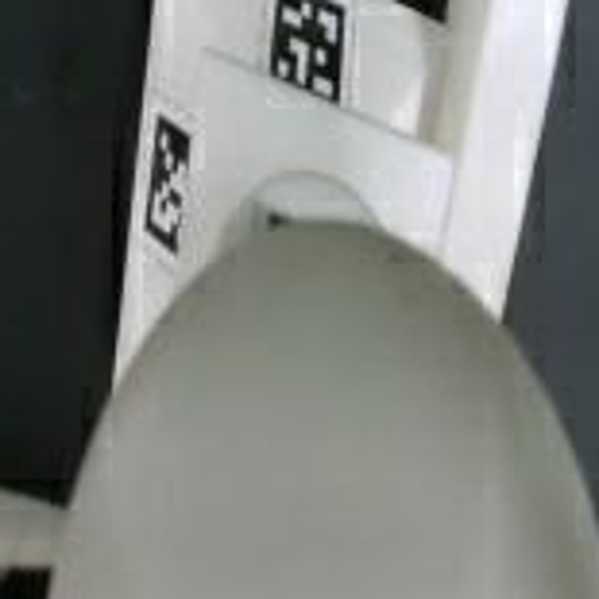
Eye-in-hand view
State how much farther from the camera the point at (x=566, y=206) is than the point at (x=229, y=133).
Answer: 80 millimeters
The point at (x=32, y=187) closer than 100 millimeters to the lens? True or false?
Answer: False
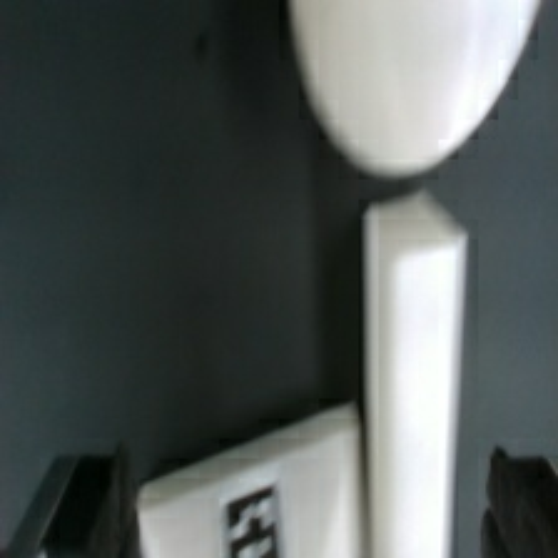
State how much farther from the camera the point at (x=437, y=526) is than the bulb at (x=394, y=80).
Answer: 44 millimeters
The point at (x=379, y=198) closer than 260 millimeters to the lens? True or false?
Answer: True
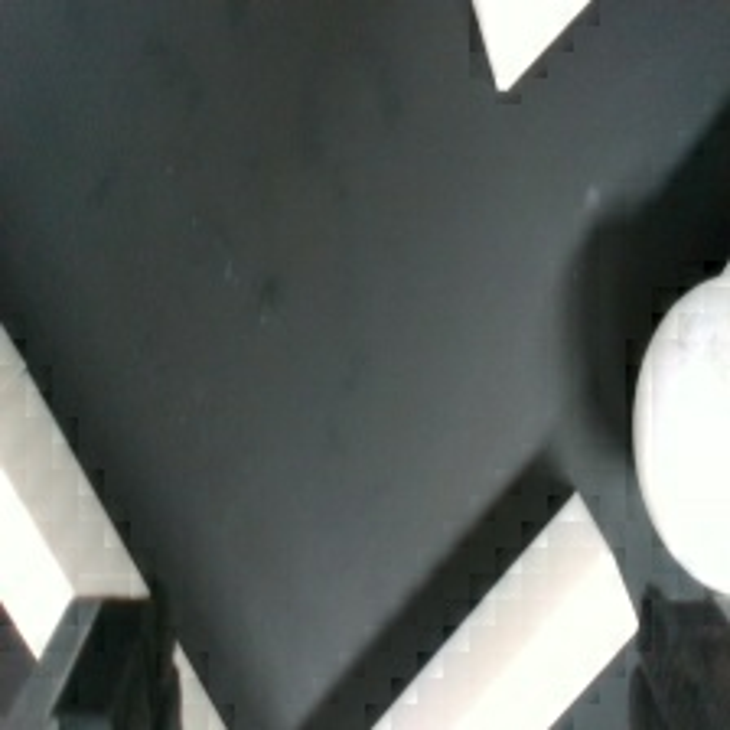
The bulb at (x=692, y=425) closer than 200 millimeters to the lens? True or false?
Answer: True
